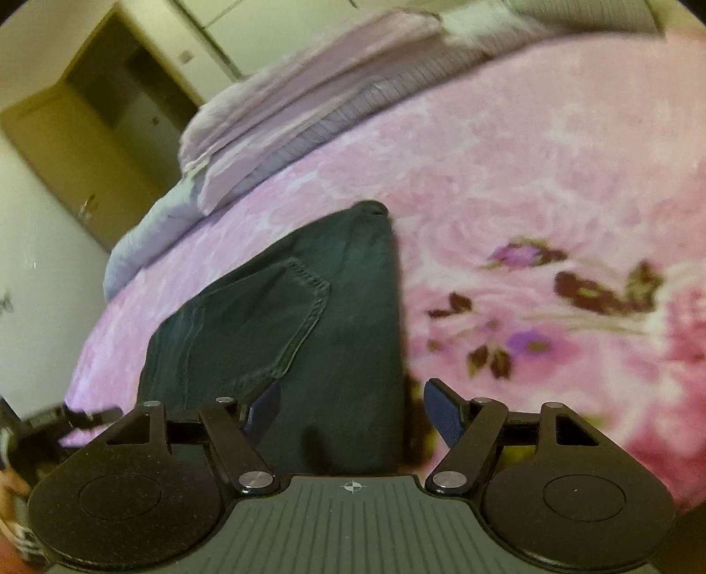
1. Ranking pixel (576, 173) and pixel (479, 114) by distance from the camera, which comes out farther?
pixel (479, 114)
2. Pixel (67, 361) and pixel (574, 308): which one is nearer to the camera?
pixel (574, 308)
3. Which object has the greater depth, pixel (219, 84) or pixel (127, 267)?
pixel (219, 84)
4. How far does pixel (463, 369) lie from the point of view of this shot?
0.178 meters
